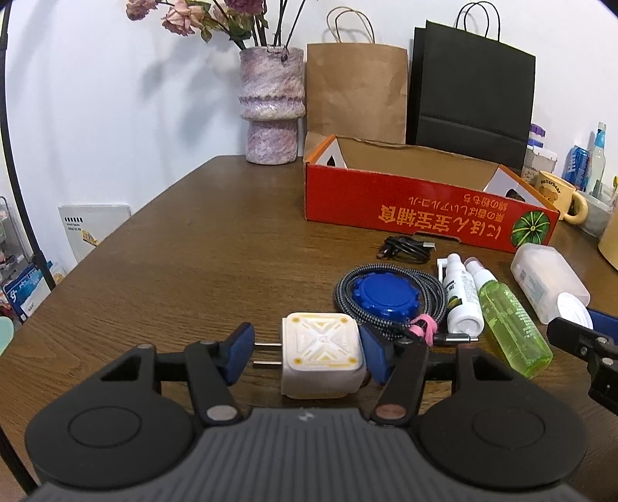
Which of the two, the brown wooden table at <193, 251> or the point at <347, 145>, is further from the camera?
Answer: the point at <347, 145>
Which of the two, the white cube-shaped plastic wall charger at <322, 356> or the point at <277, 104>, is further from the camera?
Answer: the point at <277, 104>
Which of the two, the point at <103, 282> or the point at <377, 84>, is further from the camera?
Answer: the point at <377, 84>
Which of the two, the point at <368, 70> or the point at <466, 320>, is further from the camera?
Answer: the point at <368, 70>
